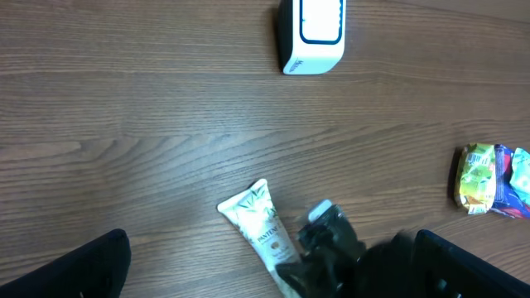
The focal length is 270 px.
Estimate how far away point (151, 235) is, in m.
0.337
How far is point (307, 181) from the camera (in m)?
0.426
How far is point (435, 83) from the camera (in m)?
0.561
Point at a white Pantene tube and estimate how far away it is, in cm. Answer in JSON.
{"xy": [249, 210], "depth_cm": 37.0}
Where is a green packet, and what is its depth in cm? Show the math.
Location: (475, 183)
Edge pixels: (475, 143), (475, 213)
Size in pixels = 213 - 143 = 70 px
Physical size ~ 13.7 cm
Distance from the camera = focal length * physical size / size in pixels = 270 * 13.7 / 70 = 52.8 cm
